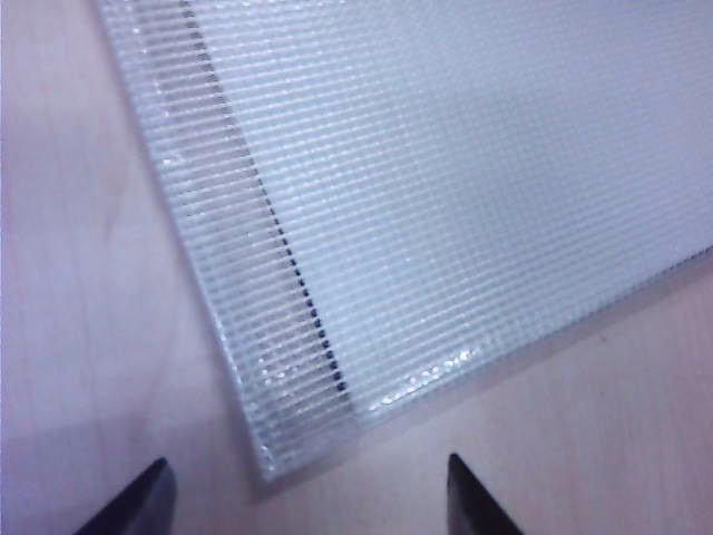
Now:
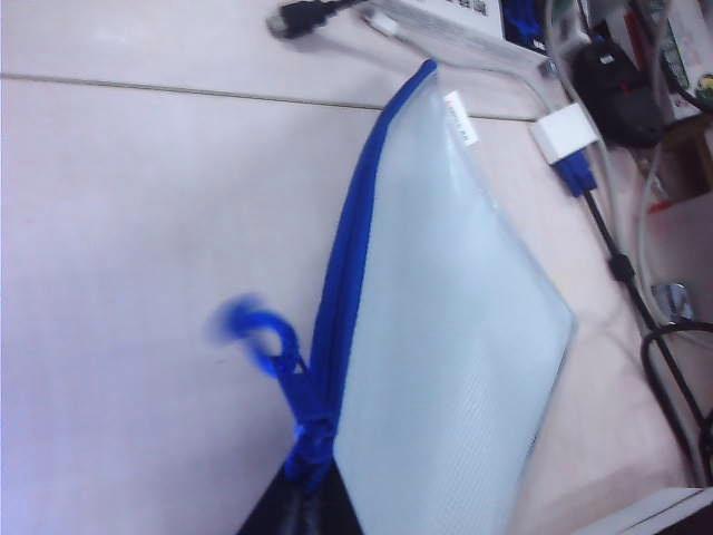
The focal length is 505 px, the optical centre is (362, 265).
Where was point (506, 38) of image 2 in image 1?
out of view
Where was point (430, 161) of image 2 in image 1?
out of view
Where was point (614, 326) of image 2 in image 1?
out of view
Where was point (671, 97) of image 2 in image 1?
out of view
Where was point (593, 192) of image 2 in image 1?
out of view
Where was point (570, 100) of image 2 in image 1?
out of view
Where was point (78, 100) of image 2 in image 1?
out of view
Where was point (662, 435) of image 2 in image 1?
out of view
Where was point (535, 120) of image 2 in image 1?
out of view
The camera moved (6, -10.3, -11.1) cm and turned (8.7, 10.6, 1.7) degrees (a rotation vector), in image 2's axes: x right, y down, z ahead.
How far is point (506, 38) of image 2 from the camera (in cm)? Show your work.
In image 1: out of view, so can't triangulate
Depth by eye ≈ 42.2 cm
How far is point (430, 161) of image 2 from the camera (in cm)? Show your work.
In image 1: out of view, so can't triangulate
Depth by eye ≈ 38.0 cm
